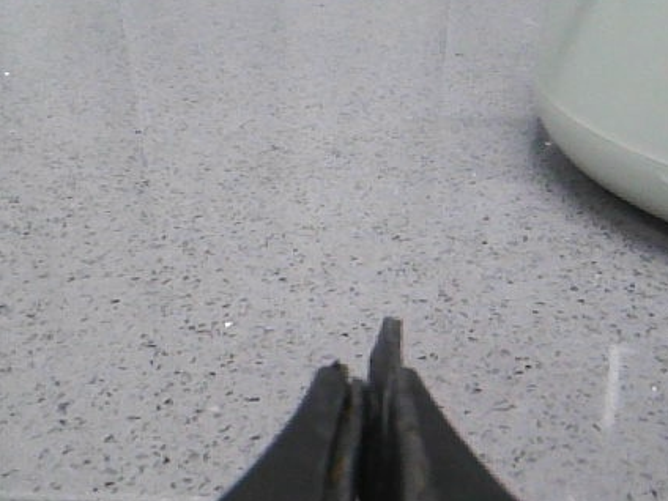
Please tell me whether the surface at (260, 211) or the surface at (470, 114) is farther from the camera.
the surface at (470, 114)
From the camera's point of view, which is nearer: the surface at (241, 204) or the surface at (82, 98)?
the surface at (241, 204)
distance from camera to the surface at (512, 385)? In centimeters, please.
approx. 21.8 centimetres
